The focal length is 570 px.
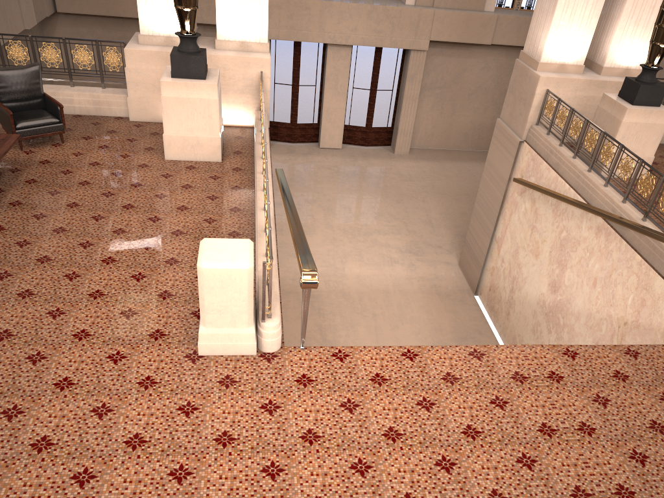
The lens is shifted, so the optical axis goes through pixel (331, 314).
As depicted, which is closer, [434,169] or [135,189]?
[135,189]

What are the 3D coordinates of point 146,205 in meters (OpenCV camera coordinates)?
(-2.01, -1.18, 6.20)

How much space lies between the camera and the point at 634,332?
6.38 m

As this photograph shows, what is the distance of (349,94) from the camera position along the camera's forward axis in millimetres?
15375

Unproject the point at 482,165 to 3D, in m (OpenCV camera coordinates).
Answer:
(4.20, -4.18, 15.97)

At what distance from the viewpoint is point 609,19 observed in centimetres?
857

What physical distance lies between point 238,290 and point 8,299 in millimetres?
2101

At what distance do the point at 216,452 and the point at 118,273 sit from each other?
2.28 metres

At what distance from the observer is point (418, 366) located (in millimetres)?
4512

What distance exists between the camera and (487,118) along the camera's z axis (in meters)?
16.3

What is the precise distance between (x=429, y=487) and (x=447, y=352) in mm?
1373

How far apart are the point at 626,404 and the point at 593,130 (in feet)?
14.6

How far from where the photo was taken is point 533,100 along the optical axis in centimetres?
863

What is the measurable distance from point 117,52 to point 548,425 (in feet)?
46.7

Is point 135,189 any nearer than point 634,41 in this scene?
Yes

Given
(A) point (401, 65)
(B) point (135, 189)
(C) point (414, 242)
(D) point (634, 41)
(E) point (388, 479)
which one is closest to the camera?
(E) point (388, 479)

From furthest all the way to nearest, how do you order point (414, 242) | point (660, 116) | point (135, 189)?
1. point (414, 242)
2. point (660, 116)
3. point (135, 189)

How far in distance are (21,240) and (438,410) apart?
13.7ft

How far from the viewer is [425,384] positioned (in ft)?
14.3

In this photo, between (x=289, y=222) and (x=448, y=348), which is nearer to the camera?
(x=448, y=348)

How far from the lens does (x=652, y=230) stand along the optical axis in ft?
19.3

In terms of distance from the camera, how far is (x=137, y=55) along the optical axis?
765cm

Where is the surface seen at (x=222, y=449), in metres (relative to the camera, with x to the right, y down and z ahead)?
(-0.71, 0.87, 3.70)
